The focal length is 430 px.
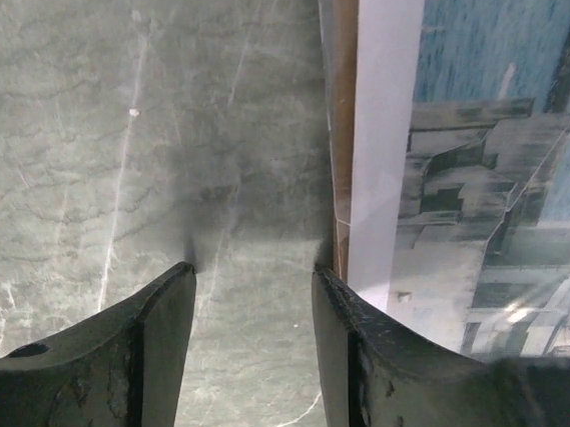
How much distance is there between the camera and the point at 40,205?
0.137 m

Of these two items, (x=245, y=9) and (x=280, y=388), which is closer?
(x=245, y=9)

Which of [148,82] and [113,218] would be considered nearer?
[148,82]

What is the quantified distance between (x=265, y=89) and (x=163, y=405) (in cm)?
8.3

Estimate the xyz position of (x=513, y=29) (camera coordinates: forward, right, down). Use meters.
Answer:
(0.098, 0.051, -0.041)

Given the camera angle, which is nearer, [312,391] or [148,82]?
[148,82]

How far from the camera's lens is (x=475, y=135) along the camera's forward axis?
0.114 meters

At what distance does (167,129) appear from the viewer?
0.120 meters

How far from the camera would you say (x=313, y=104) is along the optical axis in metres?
0.112

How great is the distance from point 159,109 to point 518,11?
0.290 feet

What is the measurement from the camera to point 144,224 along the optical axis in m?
0.141

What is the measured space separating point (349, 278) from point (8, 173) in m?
0.114

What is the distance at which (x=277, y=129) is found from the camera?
118mm

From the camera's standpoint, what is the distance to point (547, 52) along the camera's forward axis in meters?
0.101

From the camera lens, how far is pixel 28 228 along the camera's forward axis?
14.4 centimetres

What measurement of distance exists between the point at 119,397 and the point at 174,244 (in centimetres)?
7.6

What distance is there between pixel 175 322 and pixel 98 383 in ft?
0.174

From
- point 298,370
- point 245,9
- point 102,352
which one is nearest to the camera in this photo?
point 102,352

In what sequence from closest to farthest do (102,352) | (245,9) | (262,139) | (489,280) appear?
(102,352)
(245,9)
(262,139)
(489,280)

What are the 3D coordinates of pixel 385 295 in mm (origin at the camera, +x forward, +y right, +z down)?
(152, 35, 29)

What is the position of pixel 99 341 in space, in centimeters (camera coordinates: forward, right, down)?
(7.8, -3.4, 2.4)

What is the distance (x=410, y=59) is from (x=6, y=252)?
0.484 ft

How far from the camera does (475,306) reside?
153 millimetres
